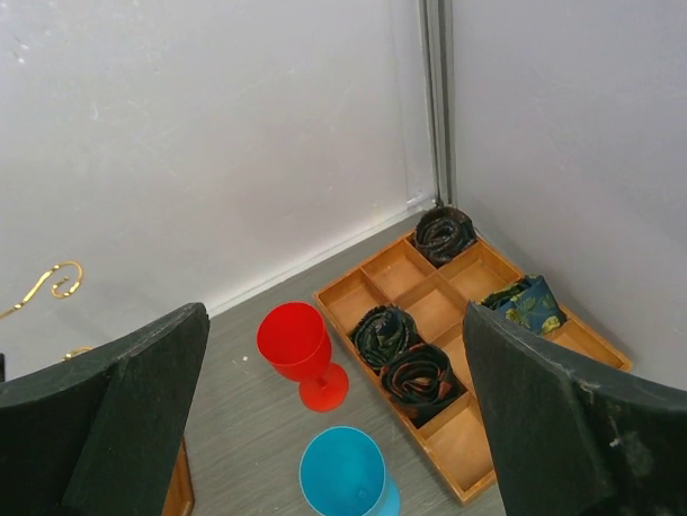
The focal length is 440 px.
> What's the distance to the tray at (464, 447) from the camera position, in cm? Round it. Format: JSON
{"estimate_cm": 55}
